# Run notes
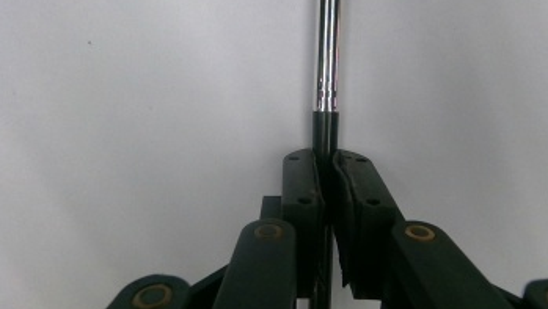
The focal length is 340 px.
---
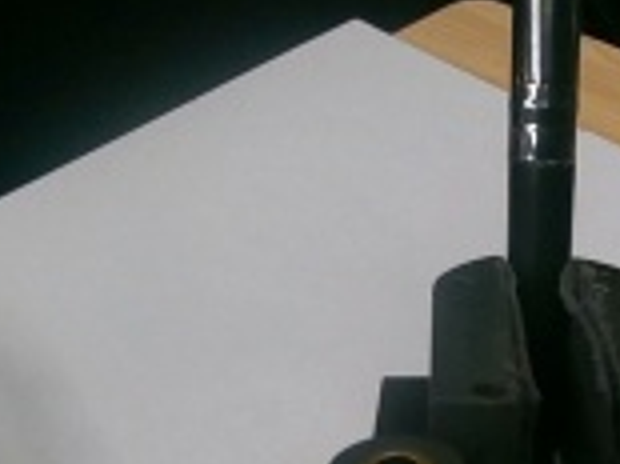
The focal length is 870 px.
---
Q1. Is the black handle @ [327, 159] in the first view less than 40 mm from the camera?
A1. no

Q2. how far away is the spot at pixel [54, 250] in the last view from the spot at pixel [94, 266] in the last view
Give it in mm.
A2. About 30 mm, straight-line.

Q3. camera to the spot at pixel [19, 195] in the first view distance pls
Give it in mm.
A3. It's 115 mm away.

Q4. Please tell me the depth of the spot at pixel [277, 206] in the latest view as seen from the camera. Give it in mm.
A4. Depth: 443 mm.

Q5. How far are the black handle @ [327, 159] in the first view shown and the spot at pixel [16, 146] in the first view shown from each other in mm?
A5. 97 mm or so.

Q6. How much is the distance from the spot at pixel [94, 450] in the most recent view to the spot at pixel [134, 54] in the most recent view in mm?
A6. Around 423 mm.

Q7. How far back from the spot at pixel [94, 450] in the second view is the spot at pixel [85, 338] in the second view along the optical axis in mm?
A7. About 53 mm.

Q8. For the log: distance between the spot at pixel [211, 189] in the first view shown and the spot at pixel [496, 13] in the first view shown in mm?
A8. 100 mm

